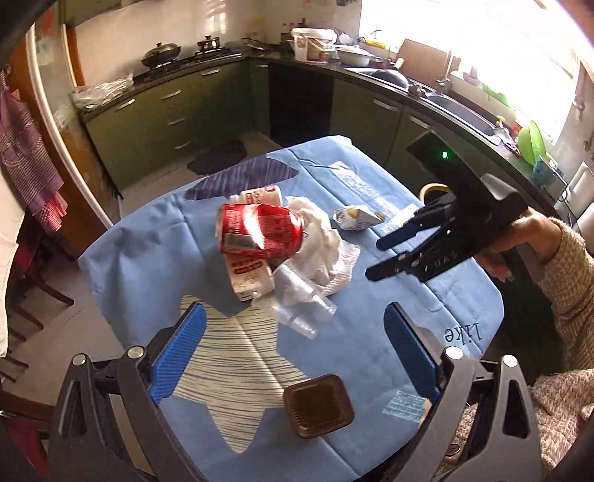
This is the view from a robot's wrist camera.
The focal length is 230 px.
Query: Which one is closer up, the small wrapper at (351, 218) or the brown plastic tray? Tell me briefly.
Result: The closer one is the brown plastic tray.
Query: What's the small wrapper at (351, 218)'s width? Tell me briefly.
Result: Maybe 4.1 centimetres.
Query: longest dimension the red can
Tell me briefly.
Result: I'd say 11.1 centimetres.
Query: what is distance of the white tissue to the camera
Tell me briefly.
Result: It's 32.3 centimetres away.
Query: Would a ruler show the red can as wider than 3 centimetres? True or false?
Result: true
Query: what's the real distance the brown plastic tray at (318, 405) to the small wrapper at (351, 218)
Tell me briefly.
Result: approx 28.1 centimetres
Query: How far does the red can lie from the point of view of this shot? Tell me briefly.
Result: Approximately 28.8 centimetres.
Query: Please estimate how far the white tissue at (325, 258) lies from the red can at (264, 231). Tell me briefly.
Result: roughly 9.5 centimetres
